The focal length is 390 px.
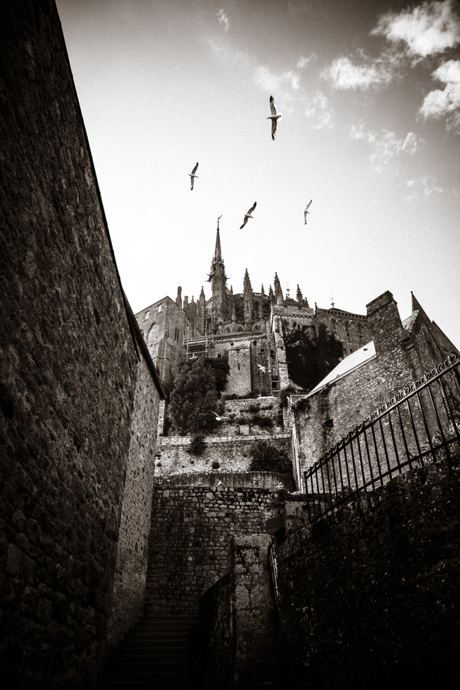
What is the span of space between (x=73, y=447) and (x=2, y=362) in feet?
4.72

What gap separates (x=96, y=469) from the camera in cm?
438

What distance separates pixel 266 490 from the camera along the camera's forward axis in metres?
12.2

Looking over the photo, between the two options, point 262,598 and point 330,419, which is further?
point 330,419

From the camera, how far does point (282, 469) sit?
2611cm

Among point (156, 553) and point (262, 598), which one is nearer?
point (262, 598)

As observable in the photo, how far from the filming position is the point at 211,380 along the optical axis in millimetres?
40531

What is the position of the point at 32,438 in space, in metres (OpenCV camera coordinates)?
(-1.48, 0.70, 2.95)

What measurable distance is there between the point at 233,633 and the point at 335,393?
13688 mm

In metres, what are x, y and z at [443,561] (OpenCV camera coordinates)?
(1.48, 1.50, 2.73)

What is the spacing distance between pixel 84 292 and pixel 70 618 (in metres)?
3.07

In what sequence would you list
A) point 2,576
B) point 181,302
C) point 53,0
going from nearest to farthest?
point 2,576 → point 53,0 → point 181,302

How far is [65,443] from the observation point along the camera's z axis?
3545 millimetres

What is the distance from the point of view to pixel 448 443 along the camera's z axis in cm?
300

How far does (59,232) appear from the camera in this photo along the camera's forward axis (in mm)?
3545

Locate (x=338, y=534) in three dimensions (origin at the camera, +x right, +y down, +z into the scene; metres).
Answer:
(1.10, 1.91, 3.99)

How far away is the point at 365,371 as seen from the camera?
16484 millimetres

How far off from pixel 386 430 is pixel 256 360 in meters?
33.0

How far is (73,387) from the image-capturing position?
3771mm

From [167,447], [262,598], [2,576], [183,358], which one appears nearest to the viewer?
[2,576]

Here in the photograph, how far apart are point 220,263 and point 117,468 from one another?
235 feet

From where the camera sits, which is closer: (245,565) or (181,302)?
(245,565)

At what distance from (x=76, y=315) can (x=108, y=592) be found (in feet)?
11.1
